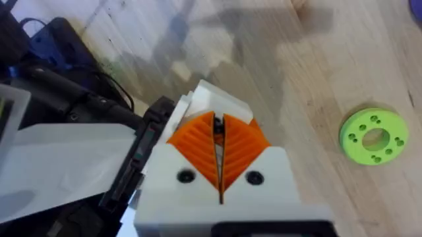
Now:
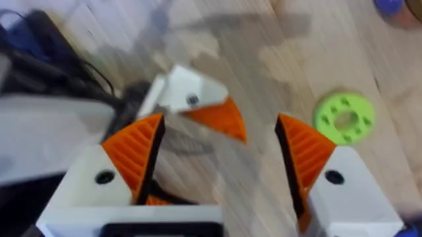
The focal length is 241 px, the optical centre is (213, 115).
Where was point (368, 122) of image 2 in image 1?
[400, 141]
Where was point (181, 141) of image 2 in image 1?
hidden
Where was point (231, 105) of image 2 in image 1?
[255, 128]
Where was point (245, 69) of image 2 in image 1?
[267, 80]
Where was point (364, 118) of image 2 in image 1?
[396, 137]
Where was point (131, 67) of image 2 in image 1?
[149, 75]
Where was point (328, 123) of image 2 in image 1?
[355, 141]
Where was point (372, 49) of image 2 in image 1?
[408, 62]
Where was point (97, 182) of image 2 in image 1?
on the gripper
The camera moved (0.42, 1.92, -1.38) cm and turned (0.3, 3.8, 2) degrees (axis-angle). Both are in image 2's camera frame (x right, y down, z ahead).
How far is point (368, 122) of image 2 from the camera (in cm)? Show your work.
Match in image 1: (400, 141)
Lens distortion: small
Corrected for the turn = (400, 141) rotated by (-0.3, -3.8, -2) degrees = (376, 135)
Shift in y = 135 - 122 = 13 px
Pixels from centre = 135 - 115 = 20 px
Depth = (focal length · move down - pixels from centre · move ahead) / shift = (241 · 1.92 - 20 · (-1.38)) / 13 = (462.72 - (-27.6)) / 13 = 490.32 / 13 = 37.7 cm
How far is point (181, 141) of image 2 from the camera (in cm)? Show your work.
Match in image 1: hidden, so can't triangulate
Depth by eye ≈ 42.2 cm
